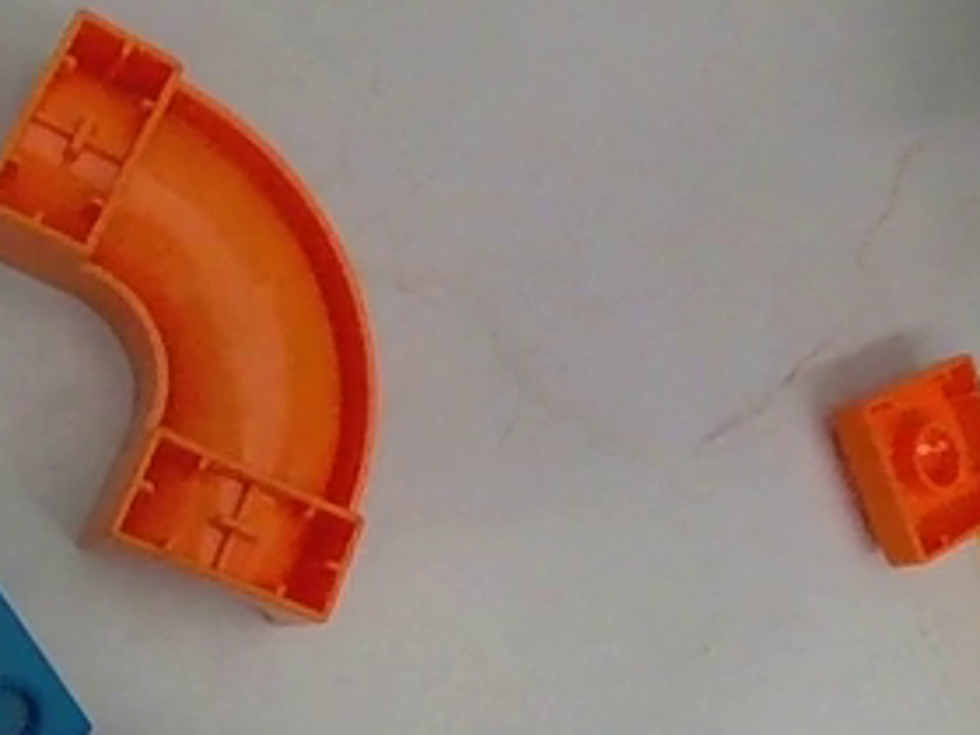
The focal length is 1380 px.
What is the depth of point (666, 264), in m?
0.251
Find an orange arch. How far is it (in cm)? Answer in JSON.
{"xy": [201, 313], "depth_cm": 19.3}
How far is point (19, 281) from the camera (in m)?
0.190
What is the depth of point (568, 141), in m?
0.245
